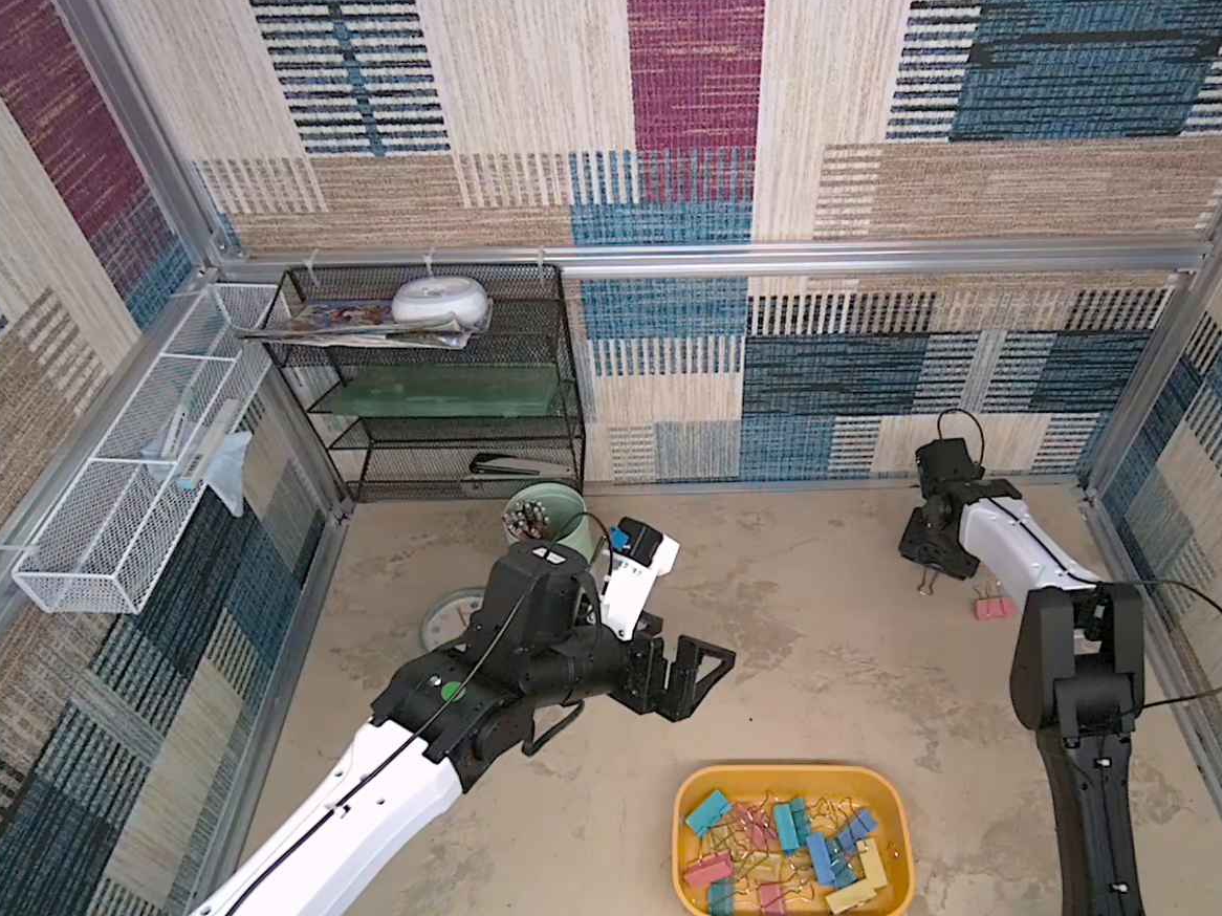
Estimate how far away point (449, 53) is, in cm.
79.1
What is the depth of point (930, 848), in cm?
88.1
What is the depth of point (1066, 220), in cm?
94.7
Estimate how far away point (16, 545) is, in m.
0.649
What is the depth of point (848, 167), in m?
0.896
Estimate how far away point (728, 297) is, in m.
1.027
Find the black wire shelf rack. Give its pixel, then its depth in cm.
(421, 384), 100.2 cm
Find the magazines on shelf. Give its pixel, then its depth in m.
(313, 321), 0.927 m
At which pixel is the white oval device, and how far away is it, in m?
(431, 301), 0.905 m
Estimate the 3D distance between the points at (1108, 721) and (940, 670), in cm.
34.6
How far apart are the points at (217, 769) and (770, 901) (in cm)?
67.5
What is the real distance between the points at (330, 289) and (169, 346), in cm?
19.6
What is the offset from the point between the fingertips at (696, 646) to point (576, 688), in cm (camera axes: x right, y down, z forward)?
-9.2, 1.9, -11.8
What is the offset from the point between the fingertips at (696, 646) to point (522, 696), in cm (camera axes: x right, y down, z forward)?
-12.0, 1.5, -18.1
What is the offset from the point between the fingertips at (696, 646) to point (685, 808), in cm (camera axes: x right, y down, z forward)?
-1.0, 19.3, 14.8
